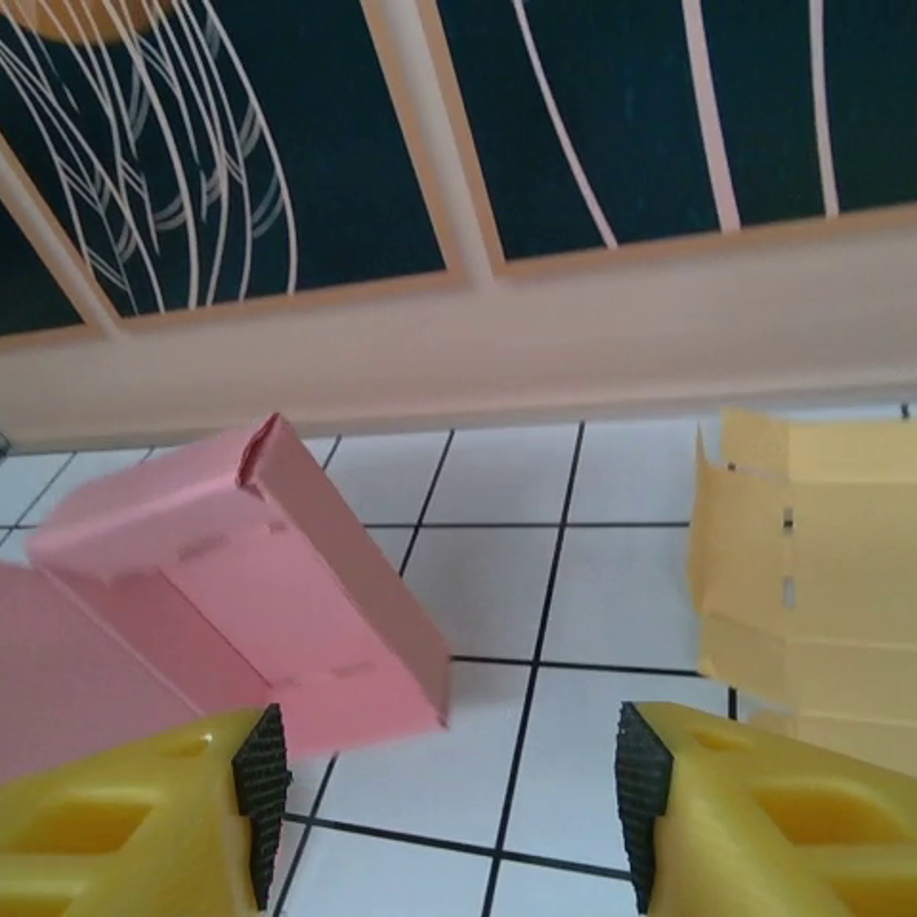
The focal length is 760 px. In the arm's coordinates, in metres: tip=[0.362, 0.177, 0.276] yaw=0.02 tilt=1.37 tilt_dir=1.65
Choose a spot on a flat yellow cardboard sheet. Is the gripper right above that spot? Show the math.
Flat yellow cardboard sheet: at (893, 574)
Where the gripper would land: below the image
Offset right in the image ≈ 0.159 m
Offset up in the image ≈ 0.209 m
Image right, in the arm's axes = (cos(yaw), sin(yaw)) = (cos(0.02), sin(0.02)) = (1.000, 0.020)
Image up, in the arm's axes = (-sin(yaw), cos(yaw)) = (-0.020, 1.000)
Move = offset right × image right + offset up × image up = 0.159 × (1.000, 0.020) + 0.209 × (-0.020, 1.000) = (0.155, 0.212) m
Target = tip + move = (0.362, 0.177) + (0.155, 0.212) = (0.517, 0.389) m
Length of the move = √(0.155² + 0.212²) = 0.263 m
Lined up (within 0.02 m)? 0.263 ≥ 0.02, so no
